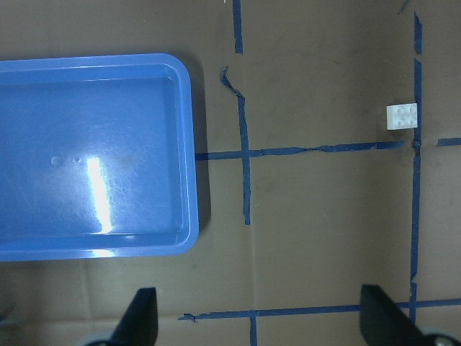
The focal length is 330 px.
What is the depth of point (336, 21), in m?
0.437
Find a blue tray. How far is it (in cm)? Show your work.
Pixel: (98, 162)
Endpoints: (92, 57), (99, 256)
Size in the image = sqrt((99 - 92)**2 + (256 - 57)**2) = 199 px
Real size ~ 26.4 cm
Distance = focal length * real size / size in the image = 330 * 26.4 / 199 = 43.8 cm
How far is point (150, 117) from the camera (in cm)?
45.6
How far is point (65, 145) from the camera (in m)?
0.462
